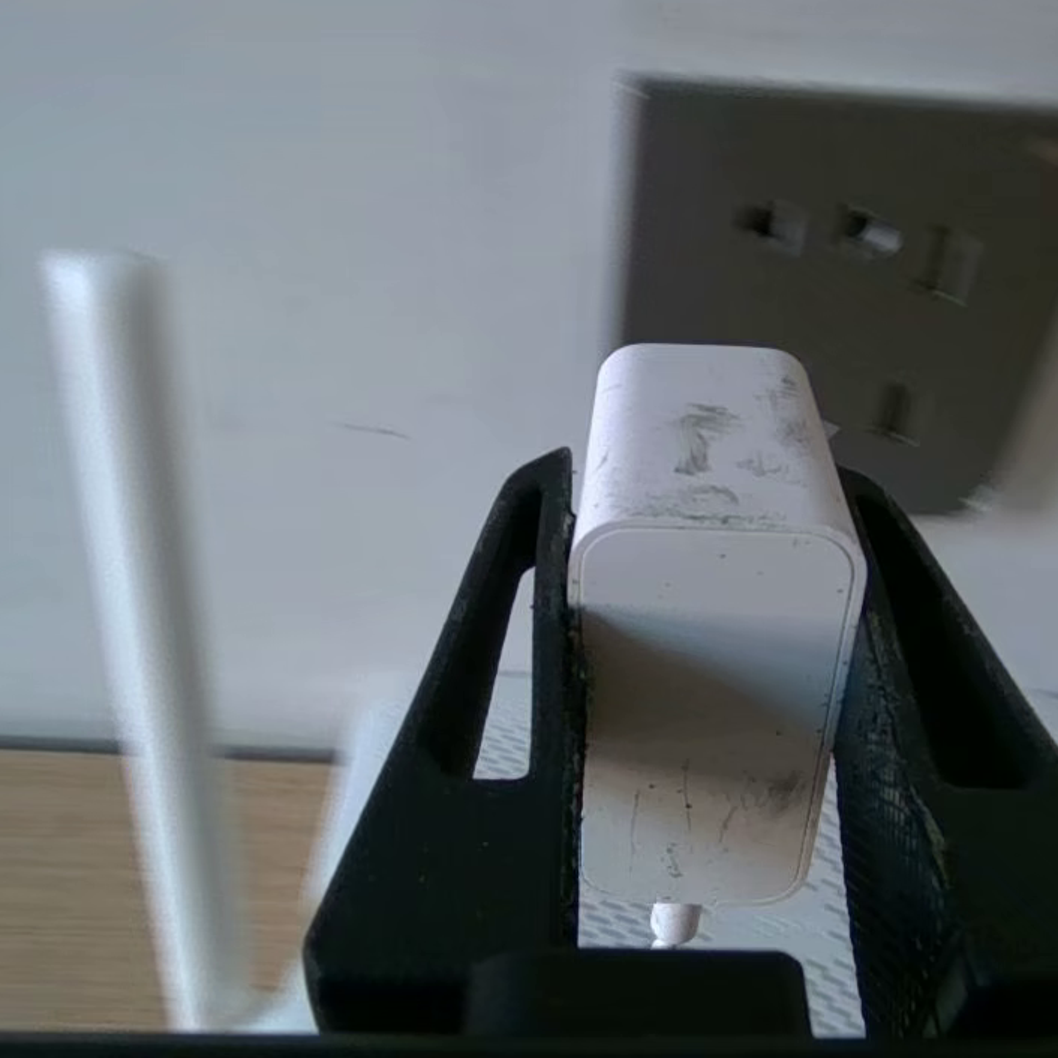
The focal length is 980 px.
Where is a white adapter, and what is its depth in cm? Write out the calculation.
Position in the image: (715, 639)
Endpoints: (580, 633), (857, 633)
Span in pixels = 857 - 580 = 277 px
True span: about 2.8 cm
Depth = focal length * true span / span in pixels = 980 * 2.8 / 277 = 9.9 cm
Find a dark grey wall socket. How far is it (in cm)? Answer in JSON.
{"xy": [863, 279], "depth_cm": 18.5}
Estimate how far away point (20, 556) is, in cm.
24.1
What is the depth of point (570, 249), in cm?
18.9
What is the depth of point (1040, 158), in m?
0.168
